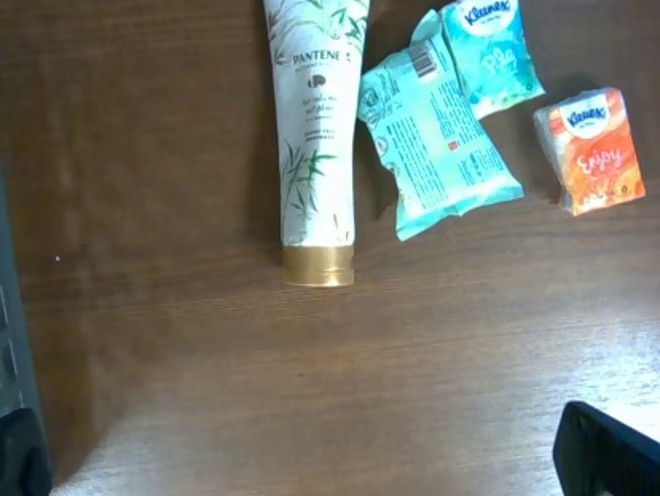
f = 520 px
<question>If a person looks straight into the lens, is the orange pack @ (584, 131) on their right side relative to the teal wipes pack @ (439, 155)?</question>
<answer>No</answer>
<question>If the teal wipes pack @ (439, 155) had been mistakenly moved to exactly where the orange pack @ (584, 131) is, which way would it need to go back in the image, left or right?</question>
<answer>Left</answer>
